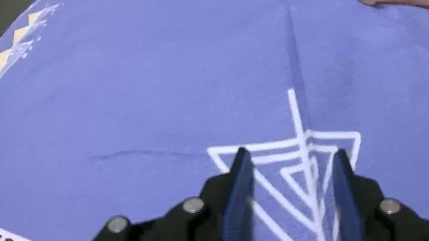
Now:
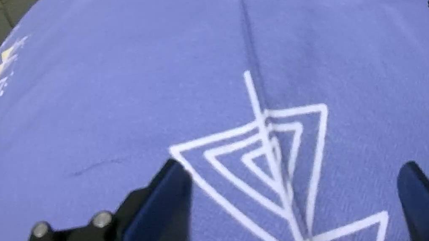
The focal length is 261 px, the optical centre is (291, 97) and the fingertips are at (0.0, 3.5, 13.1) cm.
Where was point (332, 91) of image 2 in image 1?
[366, 121]
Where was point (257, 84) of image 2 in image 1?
[301, 103]
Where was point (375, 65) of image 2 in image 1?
[405, 103]
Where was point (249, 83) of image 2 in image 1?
[292, 100]
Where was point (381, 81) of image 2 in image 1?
[409, 119]
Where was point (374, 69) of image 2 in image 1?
[404, 107]
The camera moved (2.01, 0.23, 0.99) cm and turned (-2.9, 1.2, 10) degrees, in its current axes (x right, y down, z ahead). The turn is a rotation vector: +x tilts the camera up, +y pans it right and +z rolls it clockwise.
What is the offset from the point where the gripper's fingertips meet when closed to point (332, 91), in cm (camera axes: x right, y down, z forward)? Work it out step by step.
Same point in image 1: (366, 121)
Lens distortion: too large to triangulate
Estimated depth ~ 14.0 cm
Right of the camera = (x - centre x) * depth / focal length = (332 - 291) * 14.0 / 261 = 2.2 cm
Down from the camera = (y - centre y) * depth / focal length = (91 - 97) * 14.0 / 261 = -0.3 cm
Offset = (right, down, depth) - fingertips = (2.2, -0.3, 14.0) - (0.0, 3.5, 13.1) = (2.2, -3.8, 0.9) cm
Would closing now pinch that exact spot? no
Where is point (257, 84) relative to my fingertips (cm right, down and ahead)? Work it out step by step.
Same point in image 1: (301, 103)
Lens distortion: small
Corrected for the turn = (301, 103) rotated by (2.9, -1.2, -10) degrees = (295, 89)
Shift in x = 295 - 257 = 38 px
Pixels from centre = 295 - 291 = 4 px
Depth = (focal length * move right - pixels from centre * move ahead) / shift = (261 * 2.01 - 4 * 0.99) / 38 = (524.61 - 3.96) / 38 = 520.65 / 38 = 13.7 cm
Right of the camera = (x - centre x) * depth / focal length = (257 - 291) * 13.7 / 261 = -1.8 cm
Down from the camera = (y - centre y) * depth / focal length = (84 - 97) * 13.7 / 261 = -0.7 cm
Offset = (right, down, depth) - fingertips = (-1.8, -0.7, 13.7) - (0.0, 3.5, 13.1) = (-1.8, -4.2, 0.6) cm
Would closing now pinch that exact spot? no
